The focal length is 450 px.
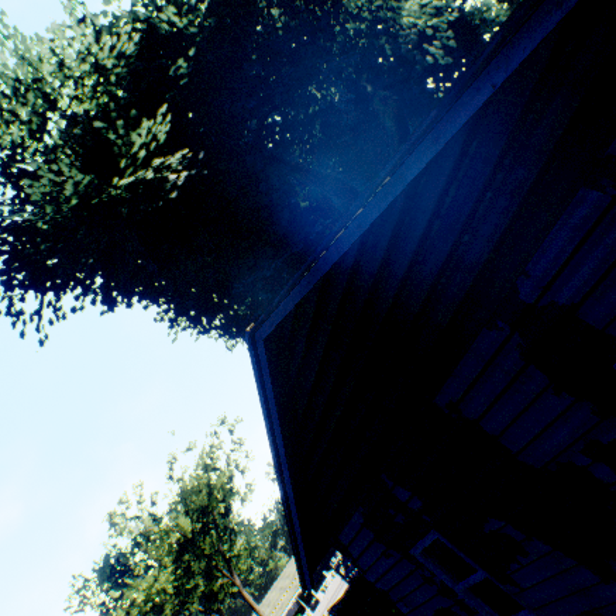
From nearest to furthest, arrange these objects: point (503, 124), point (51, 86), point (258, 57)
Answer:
point (503, 124) → point (51, 86) → point (258, 57)

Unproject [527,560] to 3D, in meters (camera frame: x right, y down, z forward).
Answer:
(2.58, 2.91, 5.81)

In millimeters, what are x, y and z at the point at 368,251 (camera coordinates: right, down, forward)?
(618, -601, 4593)

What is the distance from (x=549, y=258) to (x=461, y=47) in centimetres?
2290

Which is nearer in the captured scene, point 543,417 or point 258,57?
point 543,417

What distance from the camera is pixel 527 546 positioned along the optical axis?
18.6 ft

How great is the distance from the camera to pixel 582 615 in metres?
5.75

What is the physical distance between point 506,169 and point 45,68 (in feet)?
49.9

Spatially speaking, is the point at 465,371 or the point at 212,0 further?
the point at 212,0

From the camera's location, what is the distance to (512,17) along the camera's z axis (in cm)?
227

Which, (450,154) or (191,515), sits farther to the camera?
(191,515)

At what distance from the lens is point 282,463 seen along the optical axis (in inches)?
290

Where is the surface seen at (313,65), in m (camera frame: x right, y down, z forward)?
(0.21, -8.67, 15.12)

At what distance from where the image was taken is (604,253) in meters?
3.29

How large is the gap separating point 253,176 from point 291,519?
13.7 meters

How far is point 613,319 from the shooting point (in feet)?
11.6

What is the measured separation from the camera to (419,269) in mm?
4343

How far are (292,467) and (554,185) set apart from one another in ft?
19.0

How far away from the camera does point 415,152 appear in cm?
312

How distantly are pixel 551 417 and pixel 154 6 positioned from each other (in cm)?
1823

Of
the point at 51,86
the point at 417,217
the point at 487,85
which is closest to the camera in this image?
the point at 487,85

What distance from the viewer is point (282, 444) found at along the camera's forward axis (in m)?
7.02

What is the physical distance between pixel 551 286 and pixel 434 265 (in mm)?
965
